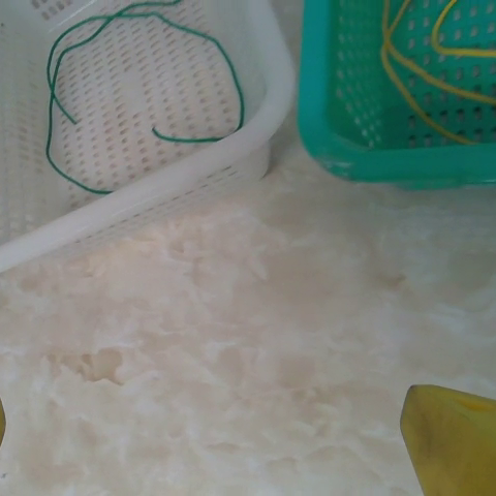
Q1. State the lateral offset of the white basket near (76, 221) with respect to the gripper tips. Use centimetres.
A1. 6.8 cm to the left

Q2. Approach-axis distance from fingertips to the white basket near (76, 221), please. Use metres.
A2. Roughly 0.139 m

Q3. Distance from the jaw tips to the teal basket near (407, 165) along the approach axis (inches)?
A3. Roughly 3.5 in

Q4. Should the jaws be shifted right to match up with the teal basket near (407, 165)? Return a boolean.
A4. True

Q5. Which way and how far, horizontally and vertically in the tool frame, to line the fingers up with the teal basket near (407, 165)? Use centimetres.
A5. 8.1 cm to the right, 3.4 cm up

